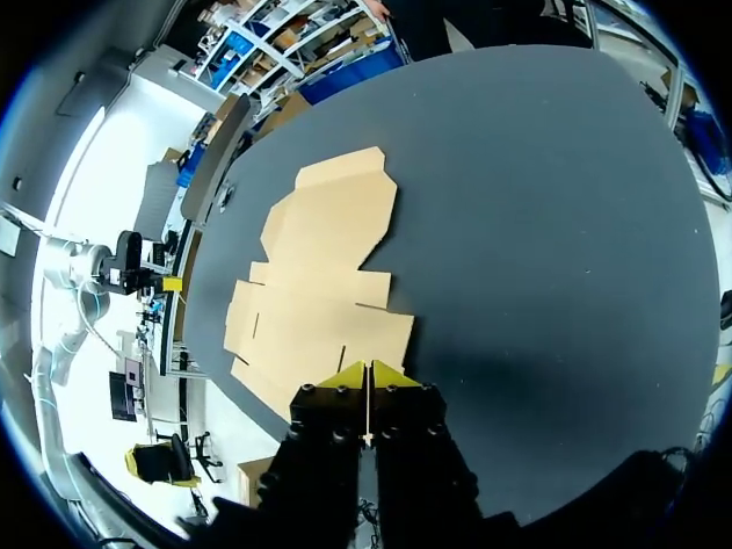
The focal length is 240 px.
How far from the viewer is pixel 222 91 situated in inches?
89.37

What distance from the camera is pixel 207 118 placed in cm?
234.2

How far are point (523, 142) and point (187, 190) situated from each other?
6.423ft

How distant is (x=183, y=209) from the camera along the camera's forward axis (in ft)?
4.43

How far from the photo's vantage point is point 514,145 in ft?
0.68

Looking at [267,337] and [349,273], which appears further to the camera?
[267,337]

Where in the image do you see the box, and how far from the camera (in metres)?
[318,273], 0.317 metres

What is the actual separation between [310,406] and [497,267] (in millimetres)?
189

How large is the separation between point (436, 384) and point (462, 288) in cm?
9.0

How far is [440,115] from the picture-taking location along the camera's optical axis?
276 mm

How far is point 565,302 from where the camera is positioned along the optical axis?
0.15m

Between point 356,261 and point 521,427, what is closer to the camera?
point 521,427

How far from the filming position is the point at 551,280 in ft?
0.54

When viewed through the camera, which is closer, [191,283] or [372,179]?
[372,179]

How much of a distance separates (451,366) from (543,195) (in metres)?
0.18

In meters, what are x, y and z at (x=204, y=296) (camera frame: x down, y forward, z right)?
(0.059, 0.566, -0.443)

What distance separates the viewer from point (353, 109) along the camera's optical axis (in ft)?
1.30

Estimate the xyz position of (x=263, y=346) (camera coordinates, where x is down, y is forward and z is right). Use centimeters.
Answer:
(11.3, 35.0, -16.1)
